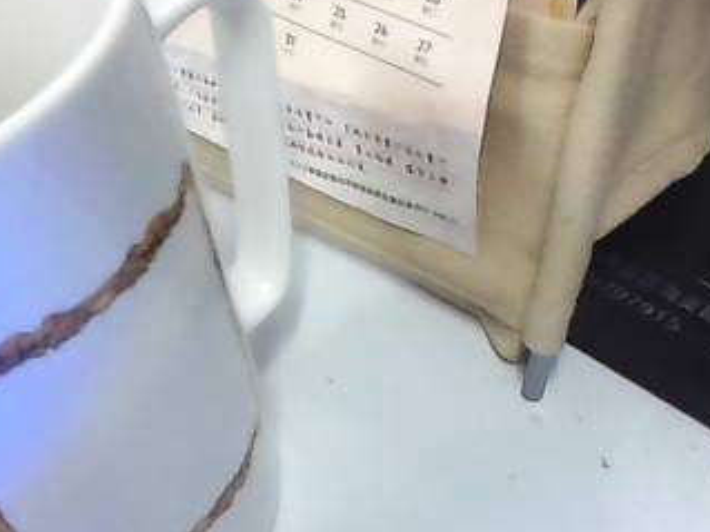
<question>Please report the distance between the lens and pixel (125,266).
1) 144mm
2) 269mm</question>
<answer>1) 144mm</answer>
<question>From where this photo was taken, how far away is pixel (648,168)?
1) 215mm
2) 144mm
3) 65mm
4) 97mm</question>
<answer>1) 215mm</answer>
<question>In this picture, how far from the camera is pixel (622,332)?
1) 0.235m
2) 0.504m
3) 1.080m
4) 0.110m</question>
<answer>1) 0.235m</answer>
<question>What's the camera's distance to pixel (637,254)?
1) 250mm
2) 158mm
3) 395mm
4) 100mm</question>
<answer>1) 250mm</answer>
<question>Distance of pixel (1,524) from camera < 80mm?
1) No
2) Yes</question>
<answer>1) No</answer>
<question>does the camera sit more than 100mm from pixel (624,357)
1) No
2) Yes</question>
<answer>2) Yes</answer>
